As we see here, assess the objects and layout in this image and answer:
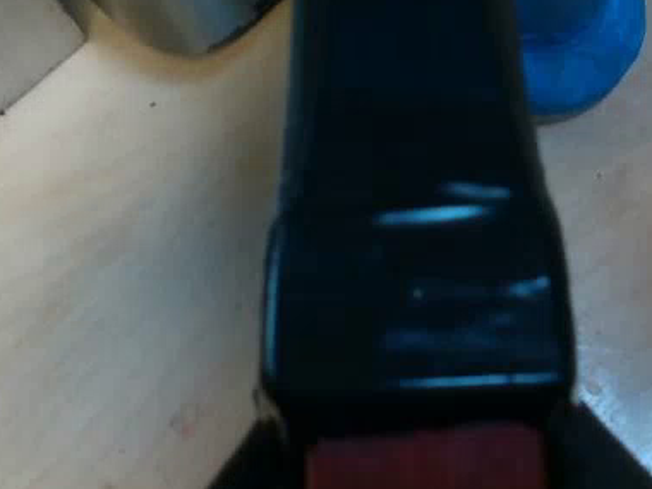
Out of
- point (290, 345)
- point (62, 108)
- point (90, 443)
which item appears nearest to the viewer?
point (290, 345)

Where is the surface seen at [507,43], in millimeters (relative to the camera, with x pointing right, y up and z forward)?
(17, 19, 98)

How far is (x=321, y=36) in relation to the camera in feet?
0.320

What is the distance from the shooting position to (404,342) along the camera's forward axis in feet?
0.274

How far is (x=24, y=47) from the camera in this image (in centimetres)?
24.7

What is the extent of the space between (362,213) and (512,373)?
0.060 feet

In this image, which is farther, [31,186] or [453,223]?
[31,186]

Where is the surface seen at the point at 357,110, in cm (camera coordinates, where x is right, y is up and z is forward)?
(0.3, 1.2, 9.3)

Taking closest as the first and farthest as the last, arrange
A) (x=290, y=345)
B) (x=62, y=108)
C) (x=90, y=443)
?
1. (x=290, y=345)
2. (x=90, y=443)
3. (x=62, y=108)

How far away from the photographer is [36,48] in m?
0.251

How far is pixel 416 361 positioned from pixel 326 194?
0.016 meters

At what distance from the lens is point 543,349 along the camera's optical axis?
0.083m

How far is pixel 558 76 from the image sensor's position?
236mm

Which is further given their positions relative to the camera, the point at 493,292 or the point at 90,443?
the point at 90,443

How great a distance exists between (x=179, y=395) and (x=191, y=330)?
0.015m

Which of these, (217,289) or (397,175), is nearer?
(397,175)

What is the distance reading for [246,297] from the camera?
0.807ft

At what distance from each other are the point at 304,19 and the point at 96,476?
0.541ft

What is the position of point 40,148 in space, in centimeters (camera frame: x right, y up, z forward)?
(-7.0, 2.4, 26.0)

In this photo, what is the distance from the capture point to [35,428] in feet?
0.798

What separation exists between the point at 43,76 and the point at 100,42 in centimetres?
1.6

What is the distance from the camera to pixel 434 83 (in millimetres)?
95
